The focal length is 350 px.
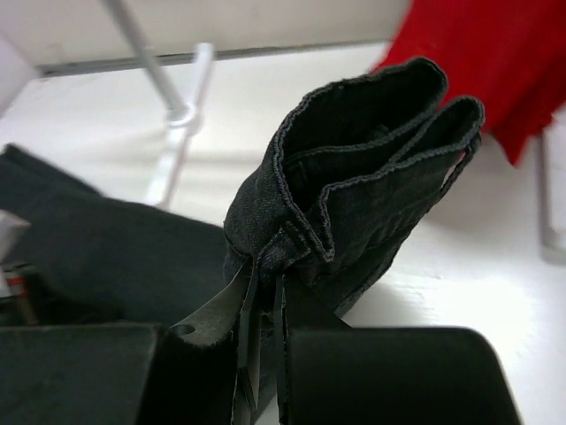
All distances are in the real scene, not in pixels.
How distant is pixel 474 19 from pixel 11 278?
455 millimetres

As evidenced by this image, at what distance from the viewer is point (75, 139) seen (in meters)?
0.658

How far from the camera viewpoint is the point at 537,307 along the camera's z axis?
1.046 feet

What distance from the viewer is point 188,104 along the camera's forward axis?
0.562 m

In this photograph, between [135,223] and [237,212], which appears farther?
[135,223]

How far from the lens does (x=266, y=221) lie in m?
0.119

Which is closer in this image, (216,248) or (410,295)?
(410,295)

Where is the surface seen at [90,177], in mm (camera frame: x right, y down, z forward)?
(-329, -64, 588)

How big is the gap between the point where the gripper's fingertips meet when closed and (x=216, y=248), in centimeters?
27.5

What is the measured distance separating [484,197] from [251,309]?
1.233 ft

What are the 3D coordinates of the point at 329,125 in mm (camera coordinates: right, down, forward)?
(18, -36, 140)

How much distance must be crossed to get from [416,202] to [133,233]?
399 millimetres

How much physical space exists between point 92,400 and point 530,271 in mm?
400

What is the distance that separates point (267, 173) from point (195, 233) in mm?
330

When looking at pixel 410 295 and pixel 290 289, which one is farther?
pixel 410 295

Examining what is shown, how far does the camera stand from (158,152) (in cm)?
57.2

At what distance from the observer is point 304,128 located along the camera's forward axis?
0.132m

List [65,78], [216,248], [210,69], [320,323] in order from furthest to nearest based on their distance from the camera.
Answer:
[65,78] → [210,69] → [216,248] → [320,323]

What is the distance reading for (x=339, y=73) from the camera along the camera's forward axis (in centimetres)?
55.3

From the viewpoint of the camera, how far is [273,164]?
0.114 m

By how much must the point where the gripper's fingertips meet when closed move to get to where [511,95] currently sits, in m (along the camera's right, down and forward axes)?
(0.173, -0.108, 0.106)

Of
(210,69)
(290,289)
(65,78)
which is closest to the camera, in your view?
(290,289)

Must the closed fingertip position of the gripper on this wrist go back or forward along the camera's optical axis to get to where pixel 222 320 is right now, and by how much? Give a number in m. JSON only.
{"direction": "back", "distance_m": 0.070}

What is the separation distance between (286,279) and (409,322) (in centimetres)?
27.6

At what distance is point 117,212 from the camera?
48.5cm

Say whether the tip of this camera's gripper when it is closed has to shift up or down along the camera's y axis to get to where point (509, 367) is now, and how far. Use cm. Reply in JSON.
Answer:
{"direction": "down", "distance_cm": 11.4}

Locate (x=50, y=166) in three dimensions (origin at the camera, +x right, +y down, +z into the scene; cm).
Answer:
(-41.8, -8.8, 61.8)
